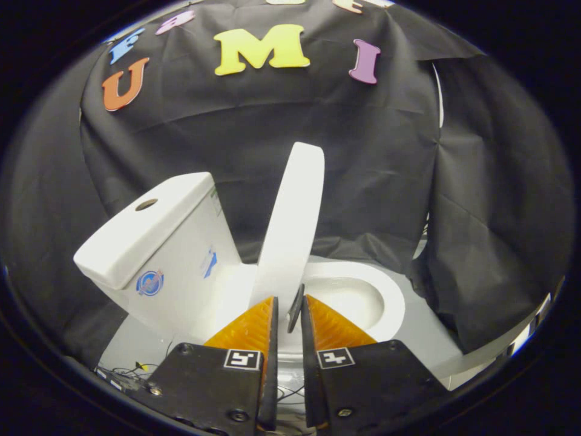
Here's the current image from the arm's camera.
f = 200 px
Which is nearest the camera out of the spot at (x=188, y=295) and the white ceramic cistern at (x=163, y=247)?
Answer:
Closer: the white ceramic cistern at (x=163, y=247)
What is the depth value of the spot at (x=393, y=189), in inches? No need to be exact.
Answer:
I'd estimate 35 in.
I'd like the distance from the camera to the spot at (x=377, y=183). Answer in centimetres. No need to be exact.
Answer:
Roughly 91 cm.
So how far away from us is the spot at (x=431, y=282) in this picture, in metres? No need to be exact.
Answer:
About 0.77 m from the camera.
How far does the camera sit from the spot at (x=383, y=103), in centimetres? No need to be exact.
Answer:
Somewhere near 66 cm.
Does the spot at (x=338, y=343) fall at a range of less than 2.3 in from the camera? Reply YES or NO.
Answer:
NO
